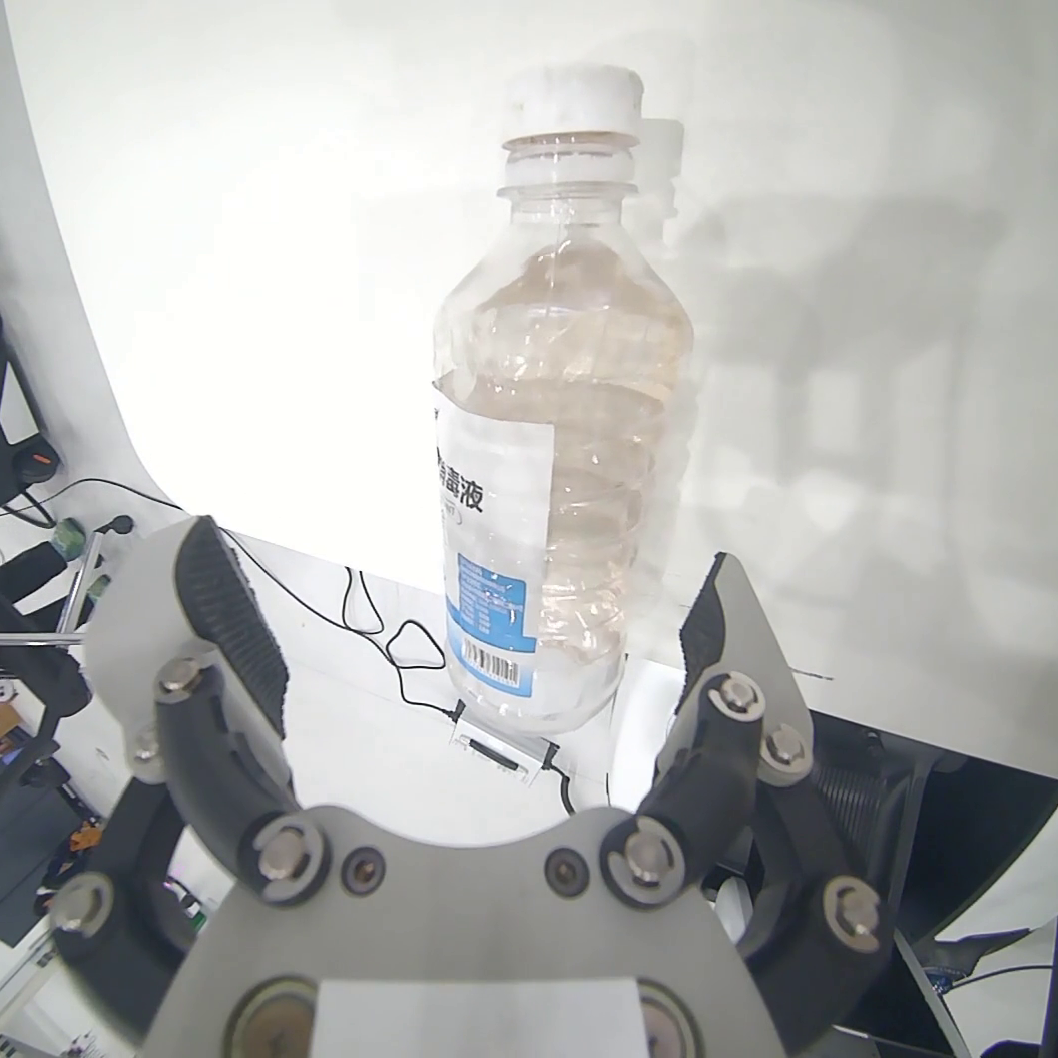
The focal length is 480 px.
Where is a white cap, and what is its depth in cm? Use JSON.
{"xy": [573, 97], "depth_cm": 8.2}
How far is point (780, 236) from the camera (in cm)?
11.9
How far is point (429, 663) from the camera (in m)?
1.247
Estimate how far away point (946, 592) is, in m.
0.143
